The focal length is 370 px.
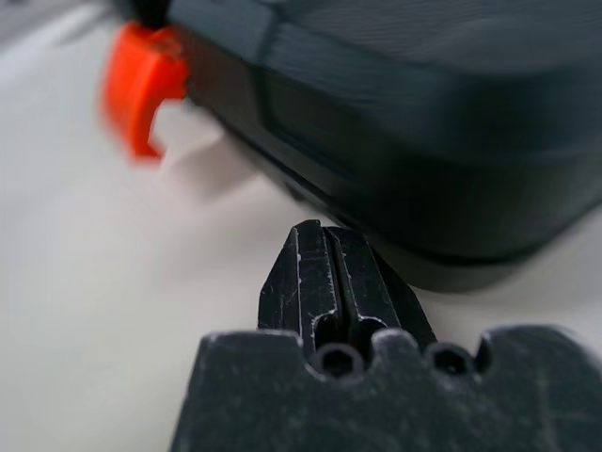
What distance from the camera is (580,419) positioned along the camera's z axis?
0.048m

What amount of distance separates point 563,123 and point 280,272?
67mm

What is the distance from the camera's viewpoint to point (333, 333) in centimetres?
6.4

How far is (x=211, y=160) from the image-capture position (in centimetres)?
16.3

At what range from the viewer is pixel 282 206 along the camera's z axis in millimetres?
140

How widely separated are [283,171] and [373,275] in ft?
0.167

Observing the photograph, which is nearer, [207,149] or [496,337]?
[496,337]

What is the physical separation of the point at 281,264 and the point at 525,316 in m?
0.068

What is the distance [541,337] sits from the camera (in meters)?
0.061

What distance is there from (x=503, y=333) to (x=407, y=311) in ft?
0.052

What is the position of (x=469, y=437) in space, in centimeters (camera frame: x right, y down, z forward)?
(2.2, 2.7, 4.6)

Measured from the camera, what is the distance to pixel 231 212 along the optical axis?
0.472 ft

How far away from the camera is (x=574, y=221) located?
105 mm

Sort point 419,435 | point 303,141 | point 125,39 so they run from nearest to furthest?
point 419,435 < point 303,141 < point 125,39

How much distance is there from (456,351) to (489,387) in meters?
0.011

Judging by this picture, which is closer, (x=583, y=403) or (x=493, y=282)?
(x=583, y=403)

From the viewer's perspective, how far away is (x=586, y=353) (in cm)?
5.8

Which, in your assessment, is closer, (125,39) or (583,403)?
(583,403)

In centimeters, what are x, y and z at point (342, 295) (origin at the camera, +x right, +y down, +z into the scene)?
(0.9, 1.3, 6.9)

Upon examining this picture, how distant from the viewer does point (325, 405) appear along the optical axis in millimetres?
52

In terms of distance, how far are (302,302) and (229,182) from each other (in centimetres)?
9.8

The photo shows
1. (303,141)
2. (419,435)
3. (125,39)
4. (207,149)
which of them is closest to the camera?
(419,435)

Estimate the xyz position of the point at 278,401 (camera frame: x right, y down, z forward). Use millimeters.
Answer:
(-2, 24, 52)
